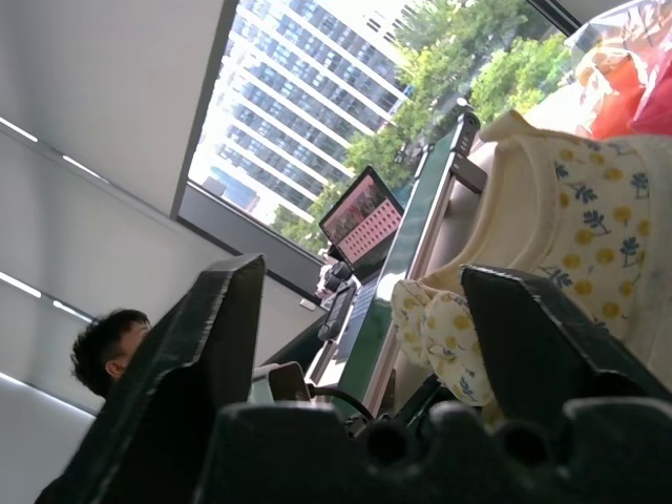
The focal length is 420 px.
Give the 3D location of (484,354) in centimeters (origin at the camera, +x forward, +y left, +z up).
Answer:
(9.6, -3.5, -2.4)

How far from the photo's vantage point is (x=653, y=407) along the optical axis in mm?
54

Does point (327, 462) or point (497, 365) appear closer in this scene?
point (327, 462)

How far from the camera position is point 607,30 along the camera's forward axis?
38.5 cm

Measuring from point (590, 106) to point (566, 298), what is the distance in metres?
0.37

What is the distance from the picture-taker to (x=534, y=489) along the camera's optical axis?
4.5 cm

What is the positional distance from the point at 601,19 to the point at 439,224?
25.5 centimetres

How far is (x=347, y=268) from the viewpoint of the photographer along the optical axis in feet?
3.03

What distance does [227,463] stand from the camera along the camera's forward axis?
4.7cm

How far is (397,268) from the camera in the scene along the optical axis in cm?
49.7

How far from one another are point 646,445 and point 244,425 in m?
0.05

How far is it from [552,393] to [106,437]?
7.0 cm

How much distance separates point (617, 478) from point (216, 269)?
0.07 metres

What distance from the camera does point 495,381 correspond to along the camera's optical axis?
9.0cm

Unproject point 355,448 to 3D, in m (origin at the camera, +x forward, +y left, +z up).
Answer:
(0.050, -0.003, -0.024)

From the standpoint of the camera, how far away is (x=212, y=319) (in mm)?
68

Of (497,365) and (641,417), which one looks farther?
(497,365)

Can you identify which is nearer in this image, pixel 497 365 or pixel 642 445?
pixel 642 445

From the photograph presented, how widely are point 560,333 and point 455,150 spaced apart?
50.0 centimetres

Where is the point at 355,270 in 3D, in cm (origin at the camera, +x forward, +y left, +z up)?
(89.9, -5.2, -4.0)

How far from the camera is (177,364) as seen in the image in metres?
0.06
